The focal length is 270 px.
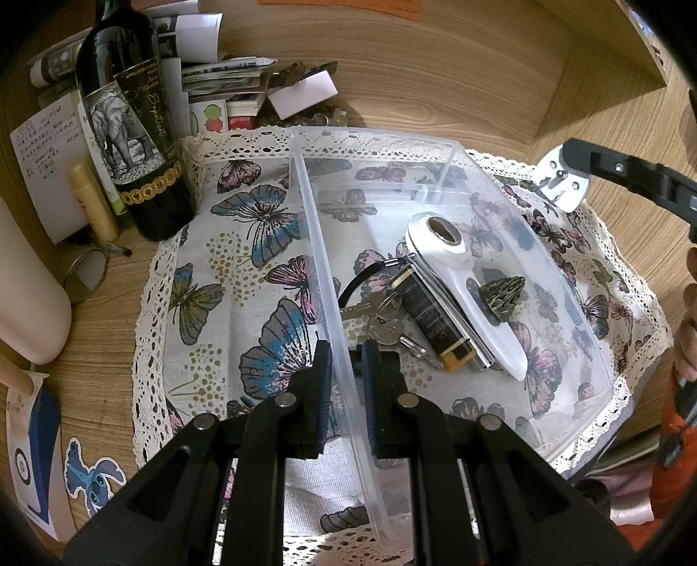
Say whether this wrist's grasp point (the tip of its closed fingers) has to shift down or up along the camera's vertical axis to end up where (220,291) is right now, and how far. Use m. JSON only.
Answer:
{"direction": "up", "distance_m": 0.026}

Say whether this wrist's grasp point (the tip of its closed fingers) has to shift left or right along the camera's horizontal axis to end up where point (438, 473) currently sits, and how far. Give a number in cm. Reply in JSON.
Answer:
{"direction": "right", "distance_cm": 2.2}

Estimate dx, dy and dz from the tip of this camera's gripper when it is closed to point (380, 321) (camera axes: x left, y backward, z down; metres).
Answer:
(-0.023, -0.051, -0.007)

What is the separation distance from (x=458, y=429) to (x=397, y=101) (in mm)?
412

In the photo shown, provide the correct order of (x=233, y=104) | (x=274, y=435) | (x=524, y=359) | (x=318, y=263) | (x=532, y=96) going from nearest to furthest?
(x=274, y=435) → (x=318, y=263) → (x=524, y=359) → (x=233, y=104) → (x=532, y=96)

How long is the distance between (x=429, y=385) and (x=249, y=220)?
0.196 meters

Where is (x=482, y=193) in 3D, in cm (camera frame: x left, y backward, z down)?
(-12.1, -21.2, -7.9)

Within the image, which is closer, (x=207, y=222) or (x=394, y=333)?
(x=394, y=333)

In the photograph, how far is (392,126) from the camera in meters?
0.366

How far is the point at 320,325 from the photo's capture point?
0.579 ft

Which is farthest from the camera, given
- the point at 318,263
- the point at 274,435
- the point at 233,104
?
the point at 233,104

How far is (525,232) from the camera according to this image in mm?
169

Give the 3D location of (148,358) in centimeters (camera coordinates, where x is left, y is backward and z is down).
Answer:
(13.8, -14.1, 5.4)

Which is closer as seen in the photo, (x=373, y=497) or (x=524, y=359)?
(x=373, y=497)

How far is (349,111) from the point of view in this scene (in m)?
0.333

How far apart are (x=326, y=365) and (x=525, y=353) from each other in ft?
0.526

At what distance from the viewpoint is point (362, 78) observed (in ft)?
0.963

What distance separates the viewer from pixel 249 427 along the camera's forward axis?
0.064 meters

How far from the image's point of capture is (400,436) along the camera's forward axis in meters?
0.067

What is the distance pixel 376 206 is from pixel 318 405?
0.710 feet

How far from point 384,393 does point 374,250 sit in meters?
0.152

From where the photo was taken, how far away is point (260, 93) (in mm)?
210

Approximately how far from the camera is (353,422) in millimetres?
92

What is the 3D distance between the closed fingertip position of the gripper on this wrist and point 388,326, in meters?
0.057

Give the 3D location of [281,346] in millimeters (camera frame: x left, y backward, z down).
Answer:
(43, -164, 42)

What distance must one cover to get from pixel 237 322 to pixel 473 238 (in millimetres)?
231

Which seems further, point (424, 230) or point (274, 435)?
point (424, 230)
